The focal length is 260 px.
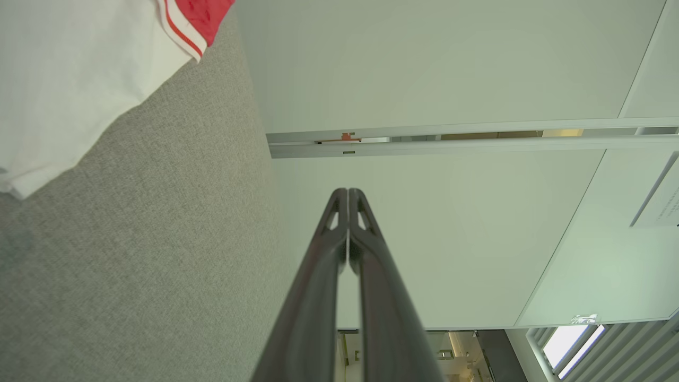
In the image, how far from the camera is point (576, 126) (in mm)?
693

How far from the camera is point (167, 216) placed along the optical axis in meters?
0.19

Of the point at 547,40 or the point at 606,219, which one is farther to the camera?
the point at 606,219

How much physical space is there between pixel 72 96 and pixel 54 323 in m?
0.11

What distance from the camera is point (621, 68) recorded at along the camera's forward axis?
61.1 centimetres

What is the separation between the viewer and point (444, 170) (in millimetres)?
776

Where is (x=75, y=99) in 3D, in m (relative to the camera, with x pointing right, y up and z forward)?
(-0.126, 0.039, 0.117)

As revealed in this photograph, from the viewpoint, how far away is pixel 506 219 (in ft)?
2.82

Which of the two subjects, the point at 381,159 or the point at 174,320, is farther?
the point at 381,159

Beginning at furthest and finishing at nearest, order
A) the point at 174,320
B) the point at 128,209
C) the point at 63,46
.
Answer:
the point at 174,320, the point at 128,209, the point at 63,46

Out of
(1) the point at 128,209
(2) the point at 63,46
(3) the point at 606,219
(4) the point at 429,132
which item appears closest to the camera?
(2) the point at 63,46

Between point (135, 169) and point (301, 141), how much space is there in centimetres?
60.2

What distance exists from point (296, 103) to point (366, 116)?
194 mm

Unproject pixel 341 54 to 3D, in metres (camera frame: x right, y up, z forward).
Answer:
(0.006, 0.313, 0.636)

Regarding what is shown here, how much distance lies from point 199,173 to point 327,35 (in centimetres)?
52.2

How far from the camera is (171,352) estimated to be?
7.57 inches

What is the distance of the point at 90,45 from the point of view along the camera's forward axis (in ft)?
0.38

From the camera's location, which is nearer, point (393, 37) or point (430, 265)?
point (393, 37)

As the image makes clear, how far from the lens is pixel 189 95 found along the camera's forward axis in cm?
22.1

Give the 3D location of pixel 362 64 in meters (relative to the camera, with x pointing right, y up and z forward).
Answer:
(0.059, 0.293, 0.645)

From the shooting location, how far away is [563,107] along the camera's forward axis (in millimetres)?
672

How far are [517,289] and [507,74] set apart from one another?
0.88m

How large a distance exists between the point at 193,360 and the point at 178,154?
0.580 feet
